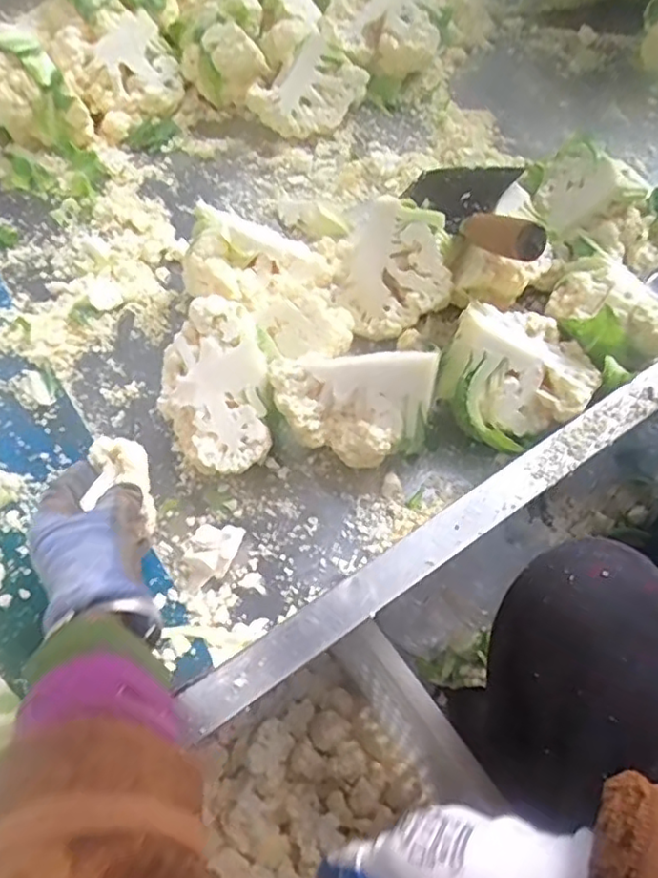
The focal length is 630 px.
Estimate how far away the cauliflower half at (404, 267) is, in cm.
60.2
